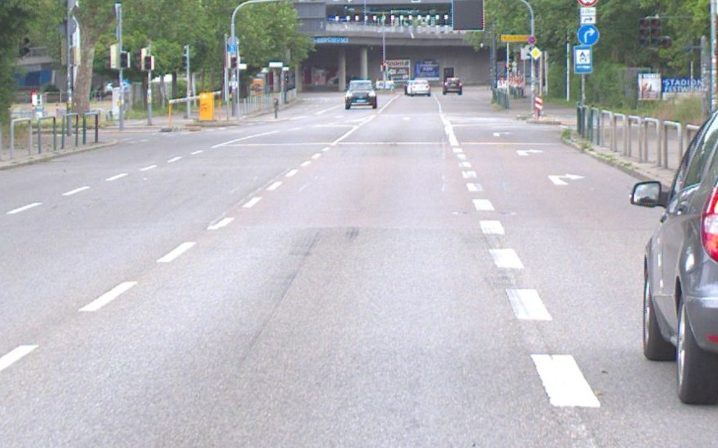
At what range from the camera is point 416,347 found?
698 inches

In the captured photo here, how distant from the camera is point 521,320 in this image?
19.9 metres

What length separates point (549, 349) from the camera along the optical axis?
1756 centimetres

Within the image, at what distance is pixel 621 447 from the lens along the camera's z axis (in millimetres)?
12659

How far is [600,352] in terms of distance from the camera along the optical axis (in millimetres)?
17412

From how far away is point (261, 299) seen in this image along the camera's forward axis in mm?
21532

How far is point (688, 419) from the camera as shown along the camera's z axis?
13.8 m

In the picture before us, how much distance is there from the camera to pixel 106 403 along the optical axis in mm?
14510

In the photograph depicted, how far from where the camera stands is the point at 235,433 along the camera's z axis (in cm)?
1323
